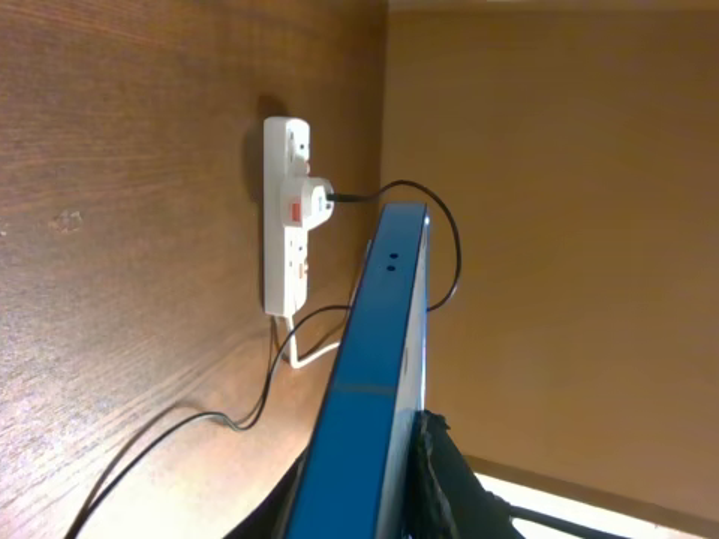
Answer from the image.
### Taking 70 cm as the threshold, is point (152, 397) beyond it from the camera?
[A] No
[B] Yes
[A] No

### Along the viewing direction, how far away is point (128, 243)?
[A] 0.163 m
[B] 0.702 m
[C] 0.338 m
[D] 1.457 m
[C] 0.338 m

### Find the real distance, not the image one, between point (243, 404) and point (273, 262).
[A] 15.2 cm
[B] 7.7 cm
[A] 15.2 cm

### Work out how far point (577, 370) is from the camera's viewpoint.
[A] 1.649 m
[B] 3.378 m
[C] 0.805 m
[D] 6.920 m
[C] 0.805 m

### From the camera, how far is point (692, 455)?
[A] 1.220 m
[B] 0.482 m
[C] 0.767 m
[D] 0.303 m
[C] 0.767 m

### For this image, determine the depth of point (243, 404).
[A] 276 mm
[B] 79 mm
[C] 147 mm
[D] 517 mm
[D] 517 mm

